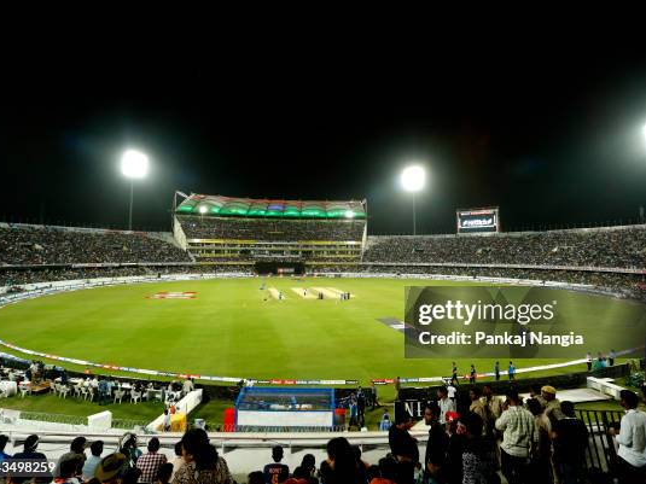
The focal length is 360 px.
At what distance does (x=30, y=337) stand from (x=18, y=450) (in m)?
24.0

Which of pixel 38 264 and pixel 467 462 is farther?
pixel 38 264

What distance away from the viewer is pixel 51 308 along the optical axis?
39767mm

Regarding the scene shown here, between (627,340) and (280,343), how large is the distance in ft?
82.9

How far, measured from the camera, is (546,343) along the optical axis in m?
25.2

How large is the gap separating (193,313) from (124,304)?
11.1 m

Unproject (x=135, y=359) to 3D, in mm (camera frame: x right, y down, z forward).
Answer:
(-11222, 7067, 22293)

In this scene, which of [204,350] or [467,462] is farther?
[204,350]

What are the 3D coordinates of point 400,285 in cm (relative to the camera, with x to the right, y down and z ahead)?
(1427, 804, 6600)

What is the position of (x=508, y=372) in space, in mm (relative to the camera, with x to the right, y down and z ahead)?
(9665, 6783, 18393)

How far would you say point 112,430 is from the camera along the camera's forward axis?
11.1 metres

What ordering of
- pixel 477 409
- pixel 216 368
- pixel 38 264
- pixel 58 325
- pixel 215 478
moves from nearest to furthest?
pixel 215 478 → pixel 477 409 → pixel 216 368 → pixel 58 325 → pixel 38 264

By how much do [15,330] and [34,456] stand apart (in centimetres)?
3173

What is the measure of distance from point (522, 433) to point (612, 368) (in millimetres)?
17700

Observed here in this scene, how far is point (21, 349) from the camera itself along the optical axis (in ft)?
79.3

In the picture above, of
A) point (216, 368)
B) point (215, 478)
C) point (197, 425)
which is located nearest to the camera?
point (215, 478)

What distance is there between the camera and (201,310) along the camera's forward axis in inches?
1526

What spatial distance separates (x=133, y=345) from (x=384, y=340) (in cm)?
1738

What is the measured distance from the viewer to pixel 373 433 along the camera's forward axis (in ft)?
29.1

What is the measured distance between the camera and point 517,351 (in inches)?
940

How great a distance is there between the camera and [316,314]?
36395mm

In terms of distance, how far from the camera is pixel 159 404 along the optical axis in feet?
53.7
